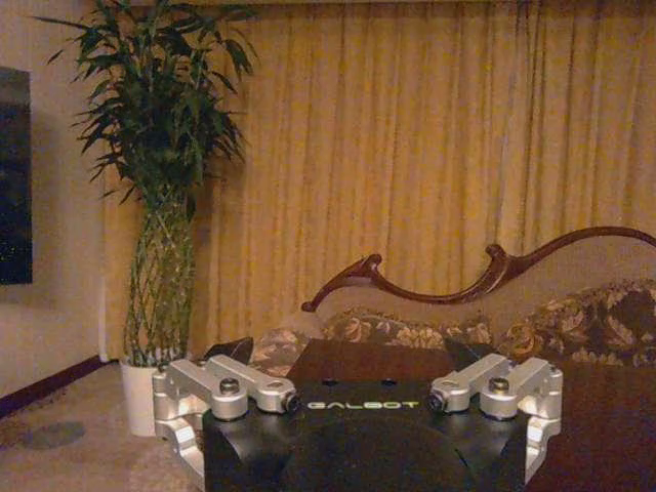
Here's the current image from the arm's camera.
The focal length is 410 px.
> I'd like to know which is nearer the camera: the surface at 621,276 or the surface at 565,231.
the surface at 621,276
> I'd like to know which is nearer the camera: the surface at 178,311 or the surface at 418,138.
the surface at 178,311
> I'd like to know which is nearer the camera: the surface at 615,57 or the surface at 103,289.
the surface at 615,57
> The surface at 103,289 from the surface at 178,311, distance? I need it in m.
0.98 meters
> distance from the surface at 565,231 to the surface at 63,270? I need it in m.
2.93 meters
